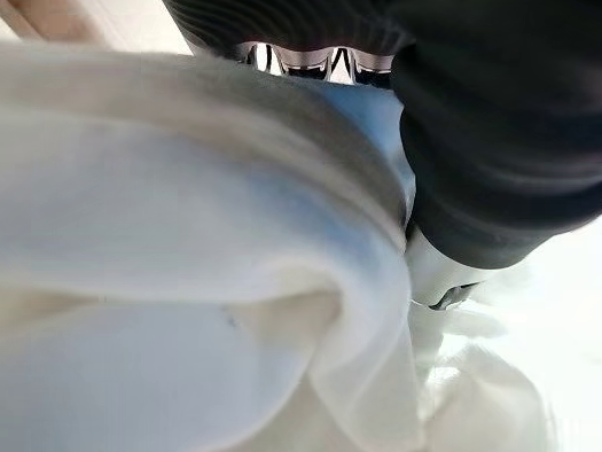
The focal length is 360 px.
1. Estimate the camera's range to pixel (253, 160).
70 millimetres
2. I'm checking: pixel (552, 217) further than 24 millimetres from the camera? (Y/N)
Y
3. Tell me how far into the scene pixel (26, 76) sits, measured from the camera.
70 millimetres
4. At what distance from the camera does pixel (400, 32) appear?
57 millimetres
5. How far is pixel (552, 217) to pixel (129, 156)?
74 millimetres
